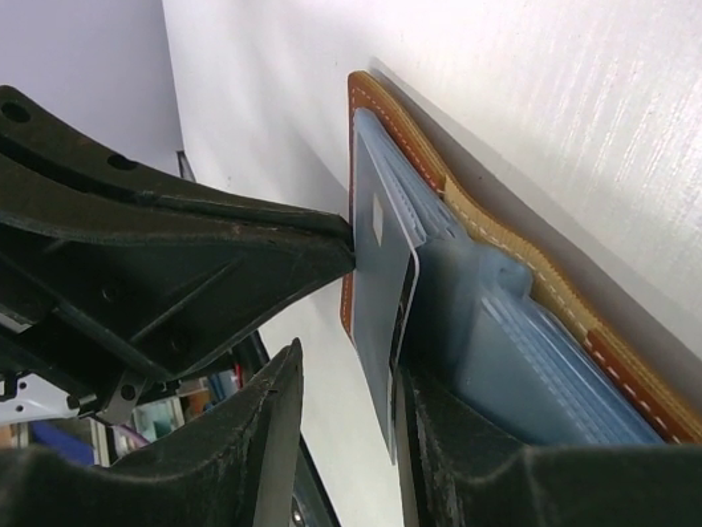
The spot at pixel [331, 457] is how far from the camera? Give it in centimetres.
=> I'd say 28.9 cm.
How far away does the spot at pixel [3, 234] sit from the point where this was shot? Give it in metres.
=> Depth: 0.154 m.
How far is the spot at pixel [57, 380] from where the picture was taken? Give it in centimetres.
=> The camera is 17.6 cm from the spot at pixel [57, 380].
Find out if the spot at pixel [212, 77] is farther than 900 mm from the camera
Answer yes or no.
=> No.
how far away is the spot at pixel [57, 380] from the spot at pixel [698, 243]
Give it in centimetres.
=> I'd say 18.6 cm.
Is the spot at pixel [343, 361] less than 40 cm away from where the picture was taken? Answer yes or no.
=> Yes.
